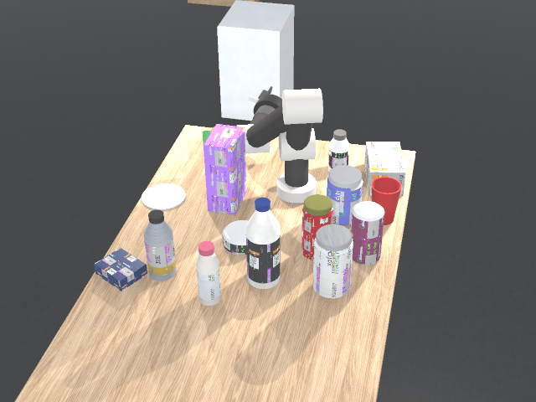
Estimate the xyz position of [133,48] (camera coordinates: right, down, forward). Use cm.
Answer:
(-69.5, -79.0, 415.4)

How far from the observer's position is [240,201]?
72.35 inches

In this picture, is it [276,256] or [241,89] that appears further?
[241,89]

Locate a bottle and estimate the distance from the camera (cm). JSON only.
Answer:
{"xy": [338, 149], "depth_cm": 189.0}

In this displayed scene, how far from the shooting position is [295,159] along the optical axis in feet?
5.869

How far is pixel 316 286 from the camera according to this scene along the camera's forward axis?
1.578 metres

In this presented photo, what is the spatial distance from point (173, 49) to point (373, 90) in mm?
1079

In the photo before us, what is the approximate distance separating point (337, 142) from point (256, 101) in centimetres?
28.0

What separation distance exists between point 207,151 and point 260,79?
68.41 inches

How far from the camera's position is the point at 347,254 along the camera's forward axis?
1521 millimetres

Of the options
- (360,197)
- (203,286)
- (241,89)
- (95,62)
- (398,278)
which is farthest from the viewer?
(95,62)

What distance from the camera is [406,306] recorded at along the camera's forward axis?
2583mm

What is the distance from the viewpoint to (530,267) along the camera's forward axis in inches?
107.61

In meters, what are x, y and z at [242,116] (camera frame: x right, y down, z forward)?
(-0.112, -0.371, 3.538)

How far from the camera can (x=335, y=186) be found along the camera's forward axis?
1.721 meters

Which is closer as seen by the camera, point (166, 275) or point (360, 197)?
point (166, 275)

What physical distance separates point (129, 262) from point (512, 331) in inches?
54.21

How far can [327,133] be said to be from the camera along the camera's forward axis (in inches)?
135.90
